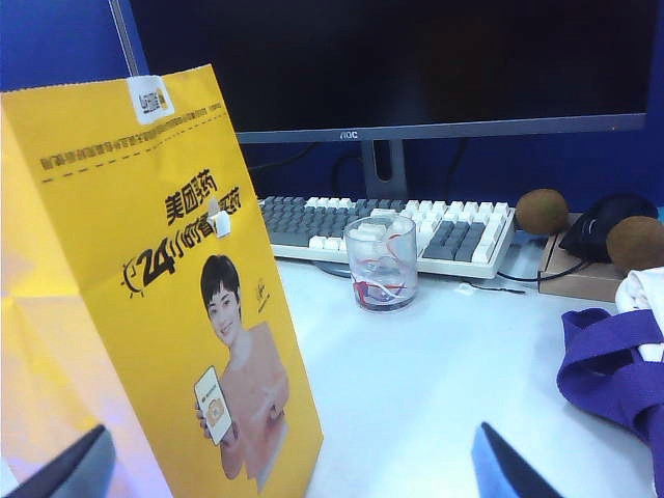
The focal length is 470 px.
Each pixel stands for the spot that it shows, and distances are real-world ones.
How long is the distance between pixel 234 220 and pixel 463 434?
0.790 ft

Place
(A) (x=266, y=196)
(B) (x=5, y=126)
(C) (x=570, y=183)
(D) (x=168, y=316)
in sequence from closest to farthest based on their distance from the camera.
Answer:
(B) (x=5, y=126), (D) (x=168, y=316), (C) (x=570, y=183), (A) (x=266, y=196)

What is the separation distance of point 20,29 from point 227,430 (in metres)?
0.773

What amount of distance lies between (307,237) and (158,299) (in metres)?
0.466

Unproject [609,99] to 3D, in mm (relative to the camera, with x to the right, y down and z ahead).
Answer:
(258, -141, 450)

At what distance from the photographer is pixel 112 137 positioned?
17.6 cm

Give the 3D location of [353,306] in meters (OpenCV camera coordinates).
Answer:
(0.018, 0.069, 0.547)

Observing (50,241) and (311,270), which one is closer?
(50,241)

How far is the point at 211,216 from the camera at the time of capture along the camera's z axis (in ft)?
0.786

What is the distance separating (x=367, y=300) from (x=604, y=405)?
0.251m

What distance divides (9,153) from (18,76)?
741 millimetres

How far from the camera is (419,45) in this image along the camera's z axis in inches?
19.80

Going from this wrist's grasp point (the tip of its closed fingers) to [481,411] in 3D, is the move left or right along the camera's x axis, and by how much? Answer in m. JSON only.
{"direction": "right", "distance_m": 0.124}

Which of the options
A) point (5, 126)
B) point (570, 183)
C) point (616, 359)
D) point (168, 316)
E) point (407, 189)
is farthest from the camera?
point (407, 189)

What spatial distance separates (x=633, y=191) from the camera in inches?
23.25

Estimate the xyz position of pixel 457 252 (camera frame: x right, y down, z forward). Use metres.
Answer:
(0.139, 0.006, 0.551)

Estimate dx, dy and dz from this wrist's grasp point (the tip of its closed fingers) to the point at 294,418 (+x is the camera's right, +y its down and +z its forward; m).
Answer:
(-0.020, 0.077, 0.220)

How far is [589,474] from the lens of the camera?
0.317 metres

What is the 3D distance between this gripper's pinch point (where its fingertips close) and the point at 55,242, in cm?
10.7

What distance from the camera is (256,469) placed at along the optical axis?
0.857ft

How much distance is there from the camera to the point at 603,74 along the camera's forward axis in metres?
0.443

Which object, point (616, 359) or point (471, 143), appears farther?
point (471, 143)

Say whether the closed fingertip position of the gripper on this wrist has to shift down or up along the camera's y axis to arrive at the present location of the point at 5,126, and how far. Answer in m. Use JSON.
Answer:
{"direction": "up", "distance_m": 0.073}

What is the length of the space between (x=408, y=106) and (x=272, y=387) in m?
0.371

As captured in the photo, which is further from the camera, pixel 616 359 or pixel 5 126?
pixel 616 359

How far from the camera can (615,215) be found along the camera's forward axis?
0.501 meters

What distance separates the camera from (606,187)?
0.604m
